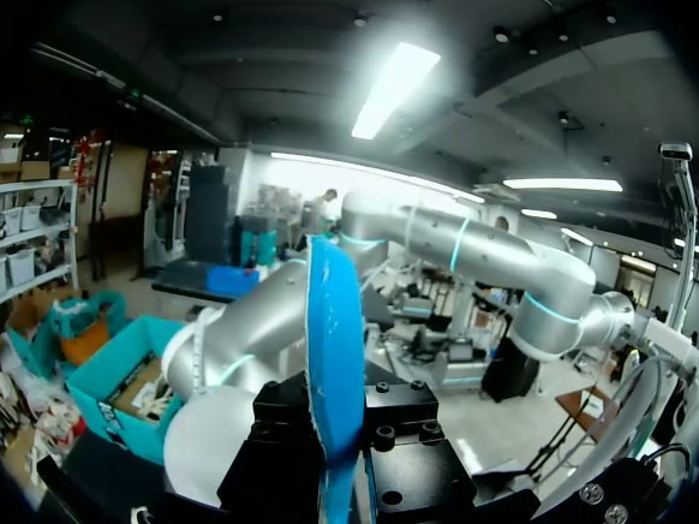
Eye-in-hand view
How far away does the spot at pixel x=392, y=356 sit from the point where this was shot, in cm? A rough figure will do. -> Depth: 223 cm.
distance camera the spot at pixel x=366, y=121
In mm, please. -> Estimated at 2377 mm.
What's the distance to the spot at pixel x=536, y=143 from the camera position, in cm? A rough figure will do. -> 254 cm, roughly.
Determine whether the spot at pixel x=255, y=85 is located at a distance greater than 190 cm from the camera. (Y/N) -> Y
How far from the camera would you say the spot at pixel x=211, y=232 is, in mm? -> Estimated at 1586 mm.
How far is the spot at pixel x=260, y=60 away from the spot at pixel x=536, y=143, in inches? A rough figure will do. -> 147 in or so.
